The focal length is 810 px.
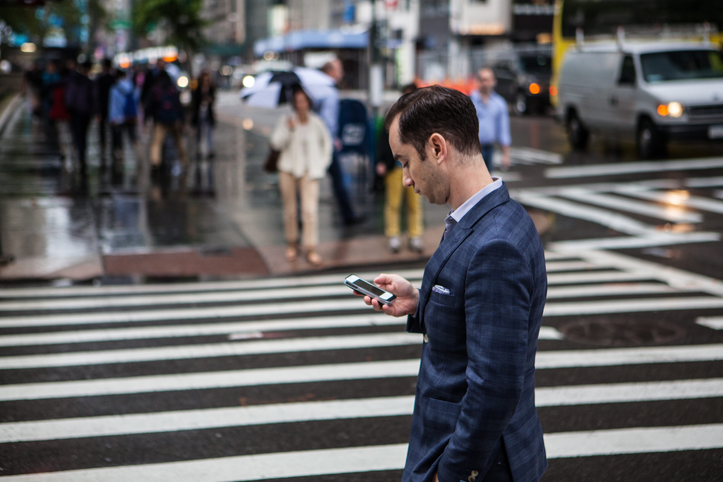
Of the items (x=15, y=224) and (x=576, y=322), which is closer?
(x=576, y=322)

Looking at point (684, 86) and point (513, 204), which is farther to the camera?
point (684, 86)

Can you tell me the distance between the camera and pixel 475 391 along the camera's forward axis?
2109 mm

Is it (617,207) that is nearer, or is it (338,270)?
(338,270)

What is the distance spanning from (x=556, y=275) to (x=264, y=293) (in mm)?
3409

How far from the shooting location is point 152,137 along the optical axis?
82.2ft

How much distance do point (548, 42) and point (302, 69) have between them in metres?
42.9

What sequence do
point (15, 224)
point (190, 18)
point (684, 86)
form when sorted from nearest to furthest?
point (15, 224), point (684, 86), point (190, 18)

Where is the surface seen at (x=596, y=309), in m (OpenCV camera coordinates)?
(2.29, 0.66, 7.92)

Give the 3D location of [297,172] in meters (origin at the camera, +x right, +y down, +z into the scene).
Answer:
(-0.77, -0.83, 9.84)

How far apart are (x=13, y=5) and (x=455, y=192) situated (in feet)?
35.3

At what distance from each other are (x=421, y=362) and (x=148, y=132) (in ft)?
92.6

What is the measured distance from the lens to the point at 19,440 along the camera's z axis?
191 inches

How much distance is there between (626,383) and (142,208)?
9.64 meters

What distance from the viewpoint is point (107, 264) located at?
32.9 ft

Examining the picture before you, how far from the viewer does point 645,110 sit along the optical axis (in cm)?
1848

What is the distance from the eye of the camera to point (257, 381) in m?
5.95

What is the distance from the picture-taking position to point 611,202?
14436 mm

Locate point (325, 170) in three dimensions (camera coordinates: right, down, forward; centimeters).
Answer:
(-45, -89, 1024)

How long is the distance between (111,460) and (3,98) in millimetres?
39809

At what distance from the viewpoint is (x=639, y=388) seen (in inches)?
225

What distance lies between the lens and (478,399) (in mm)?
2099

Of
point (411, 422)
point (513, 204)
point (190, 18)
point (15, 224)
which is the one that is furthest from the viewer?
point (190, 18)
